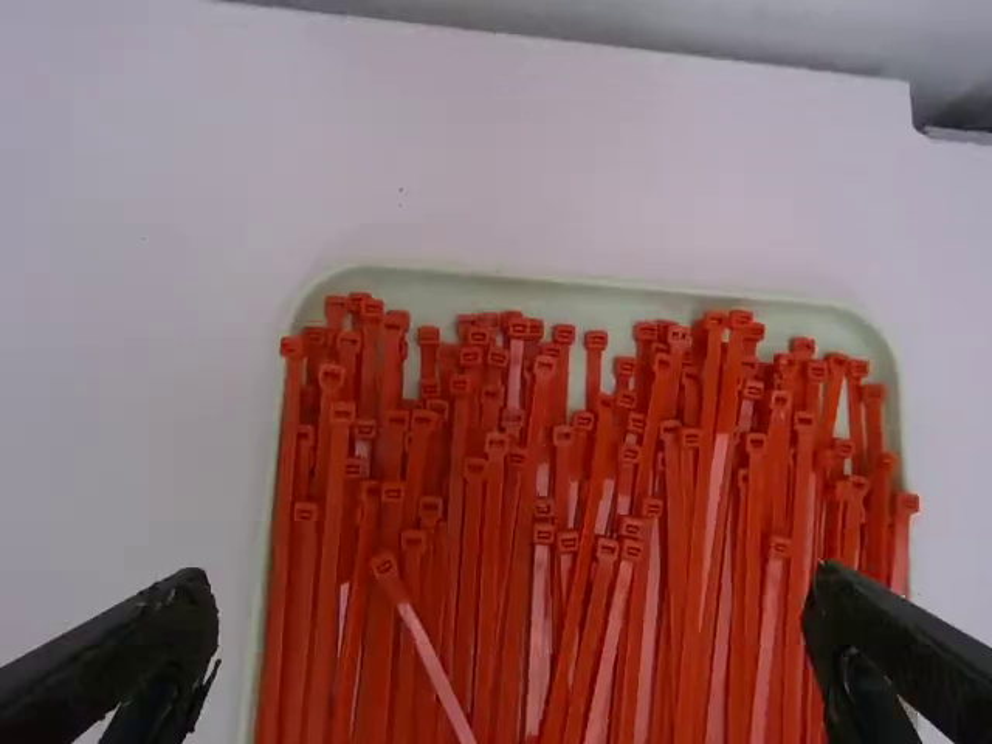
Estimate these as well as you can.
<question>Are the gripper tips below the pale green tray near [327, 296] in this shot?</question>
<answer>yes</answer>
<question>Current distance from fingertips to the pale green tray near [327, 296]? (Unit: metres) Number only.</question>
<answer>0.185</answer>
